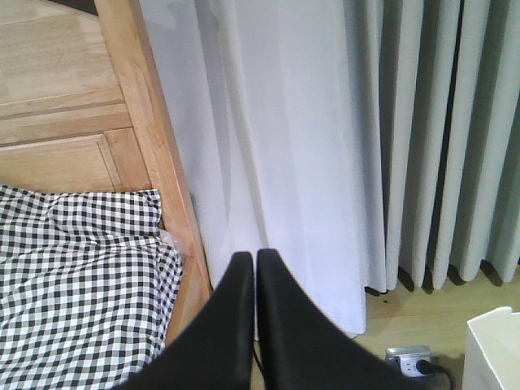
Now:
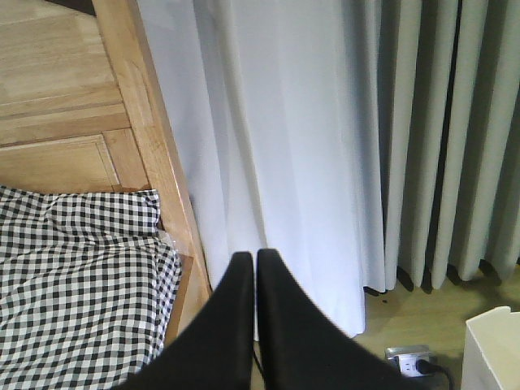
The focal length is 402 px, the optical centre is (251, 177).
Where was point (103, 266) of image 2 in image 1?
[104, 266]
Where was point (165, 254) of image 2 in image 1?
[166, 254]
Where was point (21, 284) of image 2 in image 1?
[22, 284]
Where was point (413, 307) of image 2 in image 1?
[414, 307]
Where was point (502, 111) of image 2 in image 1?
[504, 112]
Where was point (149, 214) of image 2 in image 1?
[151, 214]
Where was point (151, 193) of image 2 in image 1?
[152, 193]
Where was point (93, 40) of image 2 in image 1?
[95, 39]
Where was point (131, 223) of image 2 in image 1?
[132, 222]
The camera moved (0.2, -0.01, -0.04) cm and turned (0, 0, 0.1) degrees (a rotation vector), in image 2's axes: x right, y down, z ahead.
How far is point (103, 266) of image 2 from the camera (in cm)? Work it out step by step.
Same point in image 1: (104, 266)
Lens distortion: small
With the camera's turn undone = (104, 266) rotated by (0, 0, -0.1) degrees = (104, 266)
Disparity in x = 104 - 103 = 1 px, too small to triangulate
Depth: about 74.5 cm
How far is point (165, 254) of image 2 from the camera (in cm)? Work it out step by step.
Same point in image 1: (166, 254)
Lens distortion: small
With the camera's turn undone = (166, 254) rotated by (0, 0, -0.1) degrees = (166, 254)
Disparity in x = 166 - 165 = 1 px, too small to triangulate
Depth: about 85.7 cm
